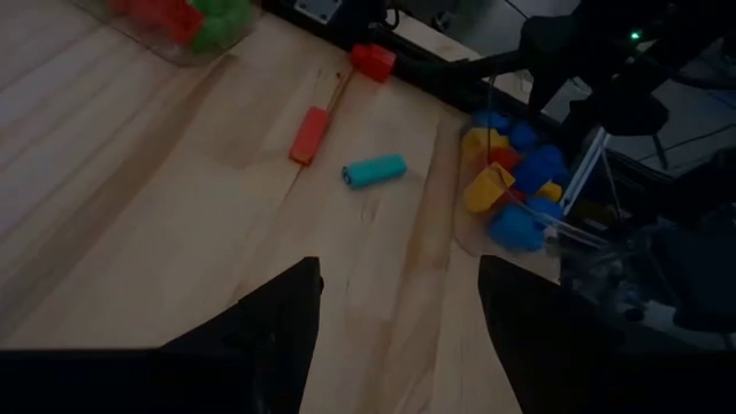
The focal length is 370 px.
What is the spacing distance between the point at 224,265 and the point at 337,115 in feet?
0.763

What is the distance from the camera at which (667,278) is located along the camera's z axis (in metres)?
1.101

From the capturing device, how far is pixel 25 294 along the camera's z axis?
0.824ft

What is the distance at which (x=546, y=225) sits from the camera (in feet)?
1.473

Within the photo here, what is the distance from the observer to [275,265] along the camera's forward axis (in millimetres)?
328

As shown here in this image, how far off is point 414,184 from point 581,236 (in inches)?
9.11

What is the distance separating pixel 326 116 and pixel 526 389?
39.0 cm

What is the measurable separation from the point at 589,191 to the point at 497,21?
2804 millimetres

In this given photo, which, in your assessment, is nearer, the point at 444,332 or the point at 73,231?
the point at 73,231

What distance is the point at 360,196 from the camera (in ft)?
1.325

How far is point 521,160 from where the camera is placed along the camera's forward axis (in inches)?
17.79

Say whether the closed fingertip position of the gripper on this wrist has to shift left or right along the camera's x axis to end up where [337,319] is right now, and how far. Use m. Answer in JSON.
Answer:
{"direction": "left", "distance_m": 0.039}

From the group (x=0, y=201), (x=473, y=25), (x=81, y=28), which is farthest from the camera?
(x=473, y=25)

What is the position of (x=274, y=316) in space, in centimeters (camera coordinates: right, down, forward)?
(-1.8, 2.0, 6.9)

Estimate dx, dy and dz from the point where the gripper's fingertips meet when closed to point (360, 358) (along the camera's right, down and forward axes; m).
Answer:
(-0.019, 0.106, 0.204)

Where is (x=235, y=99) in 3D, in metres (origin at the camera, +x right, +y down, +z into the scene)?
(-0.150, -0.123, 0.410)

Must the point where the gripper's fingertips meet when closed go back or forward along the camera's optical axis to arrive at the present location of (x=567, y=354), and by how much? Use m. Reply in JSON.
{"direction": "back", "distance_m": 0.043}

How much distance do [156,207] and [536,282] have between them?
1.047 feet

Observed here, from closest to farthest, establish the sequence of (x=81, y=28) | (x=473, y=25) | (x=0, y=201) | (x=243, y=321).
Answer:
(x=243, y=321), (x=0, y=201), (x=81, y=28), (x=473, y=25)

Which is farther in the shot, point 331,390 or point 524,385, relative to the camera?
point 331,390

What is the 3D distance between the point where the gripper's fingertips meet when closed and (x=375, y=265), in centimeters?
25.9

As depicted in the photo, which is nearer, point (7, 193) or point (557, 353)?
point (557, 353)

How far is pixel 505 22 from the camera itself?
2892 millimetres

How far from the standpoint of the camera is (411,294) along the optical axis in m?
0.363

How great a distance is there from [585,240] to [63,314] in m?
0.535

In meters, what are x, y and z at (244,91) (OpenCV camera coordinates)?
(-0.144, -0.135, 0.422)

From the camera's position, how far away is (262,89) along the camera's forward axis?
435 millimetres
